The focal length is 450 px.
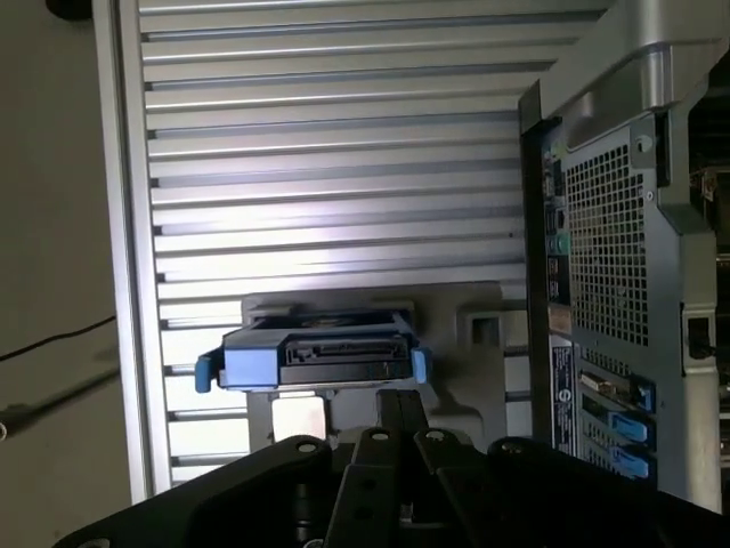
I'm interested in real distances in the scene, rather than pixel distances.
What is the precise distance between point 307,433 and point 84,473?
1143 mm

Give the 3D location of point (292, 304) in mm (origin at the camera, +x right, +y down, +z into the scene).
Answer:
(-61, 21, 376)

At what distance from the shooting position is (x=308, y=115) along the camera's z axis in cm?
37.3

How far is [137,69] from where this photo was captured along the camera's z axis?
1.217 feet

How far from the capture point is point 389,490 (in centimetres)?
9.1

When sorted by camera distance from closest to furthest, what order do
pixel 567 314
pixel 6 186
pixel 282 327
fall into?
pixel 282 327, pixel 567 314, pixel 6 186

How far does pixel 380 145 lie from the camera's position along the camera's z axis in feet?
1.226

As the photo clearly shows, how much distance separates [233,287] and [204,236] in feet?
0.158

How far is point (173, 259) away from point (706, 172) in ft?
1.438

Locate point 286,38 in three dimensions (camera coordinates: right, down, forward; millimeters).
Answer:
(-65, -199, 370)

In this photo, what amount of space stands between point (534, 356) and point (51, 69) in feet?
4.450

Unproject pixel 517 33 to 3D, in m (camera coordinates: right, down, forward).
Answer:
(0.125, -0.203, 0.370)

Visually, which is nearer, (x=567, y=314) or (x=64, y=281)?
(x=567, y=314)

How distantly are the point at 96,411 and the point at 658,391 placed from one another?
1.307 metres

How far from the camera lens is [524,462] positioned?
10.9 centimetres

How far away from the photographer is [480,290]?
0.377m

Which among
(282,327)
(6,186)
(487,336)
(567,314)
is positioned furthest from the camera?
(6,186)

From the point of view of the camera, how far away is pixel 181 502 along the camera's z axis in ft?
0.293

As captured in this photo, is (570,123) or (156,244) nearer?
(570,123)

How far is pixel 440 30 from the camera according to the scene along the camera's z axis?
0.370 meters

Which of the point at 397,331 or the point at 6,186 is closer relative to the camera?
the point at 397,331

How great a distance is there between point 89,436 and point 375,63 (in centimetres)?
124.2

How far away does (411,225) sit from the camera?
14.83 inches
